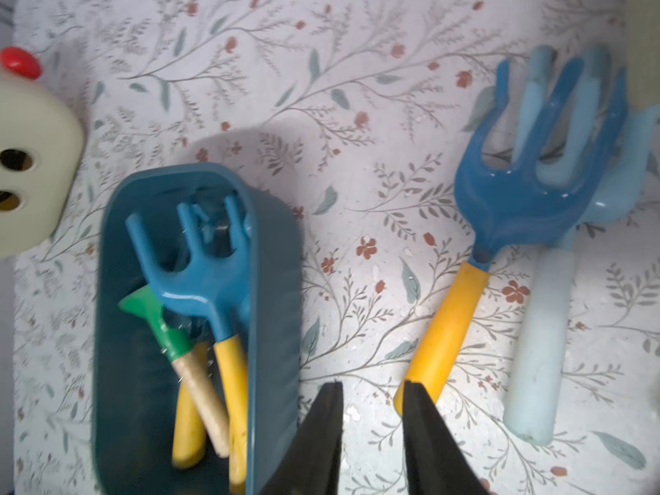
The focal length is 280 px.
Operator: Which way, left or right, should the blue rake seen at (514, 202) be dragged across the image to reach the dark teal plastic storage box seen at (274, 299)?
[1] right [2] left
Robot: 2
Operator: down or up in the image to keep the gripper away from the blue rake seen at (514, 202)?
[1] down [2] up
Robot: 1
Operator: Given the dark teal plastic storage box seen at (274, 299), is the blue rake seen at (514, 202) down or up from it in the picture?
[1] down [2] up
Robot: 2
